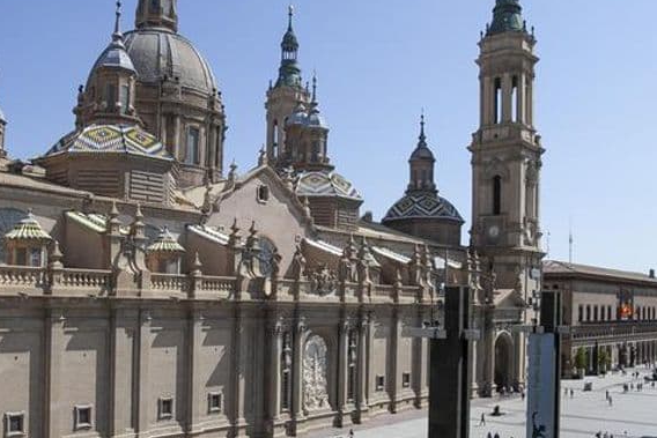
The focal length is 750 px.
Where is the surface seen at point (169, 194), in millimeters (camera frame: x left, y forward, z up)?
(10137, 47916, 1472)

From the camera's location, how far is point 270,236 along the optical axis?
50853mm

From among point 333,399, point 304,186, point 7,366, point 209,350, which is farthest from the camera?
point 304,186

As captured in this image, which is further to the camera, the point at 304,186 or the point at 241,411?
the point at 304,186

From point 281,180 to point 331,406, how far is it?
1583 cm

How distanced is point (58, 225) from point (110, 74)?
13.0 m

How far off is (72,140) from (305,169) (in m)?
29.5

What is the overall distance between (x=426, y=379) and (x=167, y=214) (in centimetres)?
2468

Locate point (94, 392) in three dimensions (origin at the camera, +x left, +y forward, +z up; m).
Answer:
(11.27, 35.16, -8.35)

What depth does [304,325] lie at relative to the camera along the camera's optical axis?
149 feet

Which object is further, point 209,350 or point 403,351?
point 403,351

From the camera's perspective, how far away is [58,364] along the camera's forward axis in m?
33.4

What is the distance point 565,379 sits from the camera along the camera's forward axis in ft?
257

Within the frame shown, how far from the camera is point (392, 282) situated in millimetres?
57522

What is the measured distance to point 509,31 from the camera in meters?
74.8

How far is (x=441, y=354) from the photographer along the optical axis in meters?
21.2

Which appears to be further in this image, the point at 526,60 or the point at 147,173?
the point at 526,60

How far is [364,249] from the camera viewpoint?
57.2m

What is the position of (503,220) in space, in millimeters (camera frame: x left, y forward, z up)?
(-17075, 73990, -253)

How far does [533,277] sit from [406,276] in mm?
22516

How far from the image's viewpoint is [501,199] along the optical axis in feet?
246

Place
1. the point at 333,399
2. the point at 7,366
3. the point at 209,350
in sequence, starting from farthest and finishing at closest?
the point at 333,399
the point at 209,350
the point at 7,366

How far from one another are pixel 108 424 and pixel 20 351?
5.85 m
